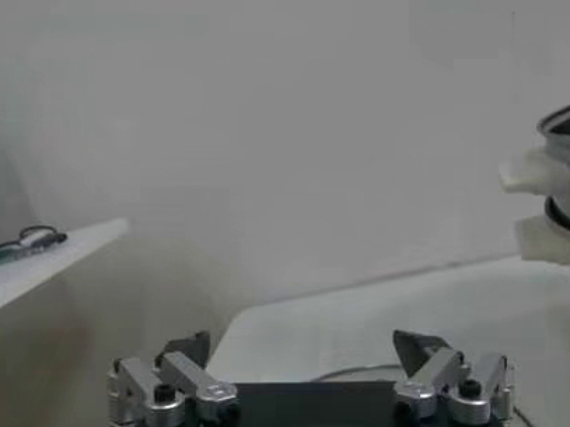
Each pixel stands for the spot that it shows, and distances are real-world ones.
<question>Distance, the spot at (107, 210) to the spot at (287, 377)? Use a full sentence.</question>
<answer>A straight line from the spot at (107, 210) to the spot at (287, 377) would be 0.443 m long.</answer>
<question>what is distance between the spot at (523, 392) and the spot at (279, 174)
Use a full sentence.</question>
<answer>The estimated distance from the spot at (279, 174) to the spot at (523, 392) is 0.437 m.</answer>
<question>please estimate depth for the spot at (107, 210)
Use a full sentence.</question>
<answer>Seen from the camera, the spot at (107, 210) lies at a depth of 0.779 m.</answer>
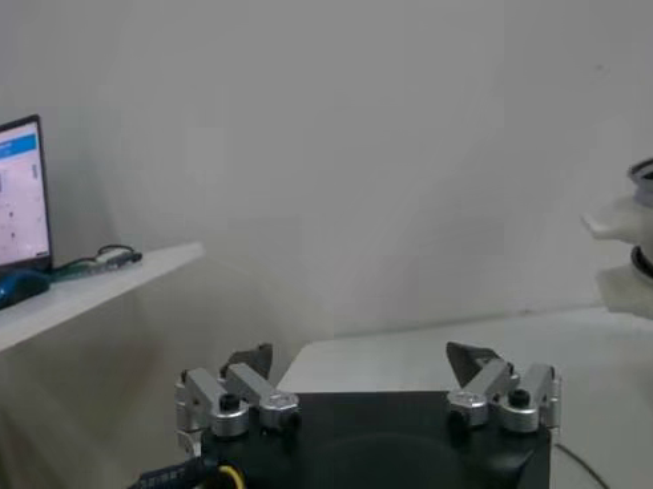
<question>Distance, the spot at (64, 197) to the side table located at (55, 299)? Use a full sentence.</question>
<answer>A straight line from the spot at (64, 197) to the side table located at (55, 299) would be 0.472 m long.</answer>
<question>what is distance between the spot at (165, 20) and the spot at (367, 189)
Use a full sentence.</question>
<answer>The estimated distance from the spot at (367, 189) to the spot at (165, 20) is 0.421 m.</answer>
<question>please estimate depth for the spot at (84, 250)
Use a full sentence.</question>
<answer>Seen from the camera, the spot at (84, 250) lies at a depth of 0.837 m.</answer>
